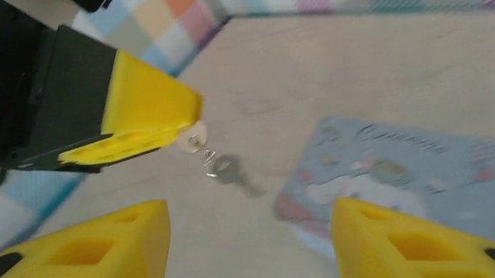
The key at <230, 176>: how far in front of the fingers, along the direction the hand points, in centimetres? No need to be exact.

31 cm

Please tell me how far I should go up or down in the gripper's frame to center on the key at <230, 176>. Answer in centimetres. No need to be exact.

down by 26 cm

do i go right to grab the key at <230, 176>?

nope

